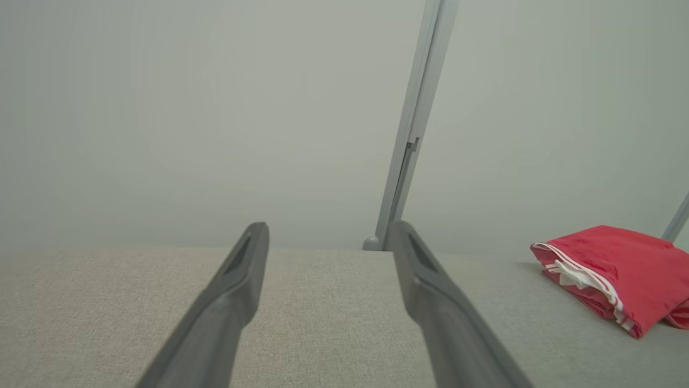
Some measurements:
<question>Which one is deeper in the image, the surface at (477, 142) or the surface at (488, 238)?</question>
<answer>the surface at (488, 238)</answer>
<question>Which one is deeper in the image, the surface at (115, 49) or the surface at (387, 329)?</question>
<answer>the surface at (115, 49)</answer>
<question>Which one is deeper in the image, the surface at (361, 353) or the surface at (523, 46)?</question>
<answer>the surface at (523, 46)</answer>
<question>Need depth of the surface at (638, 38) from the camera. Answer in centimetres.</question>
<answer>approx. 70.6 centimetres</answer>
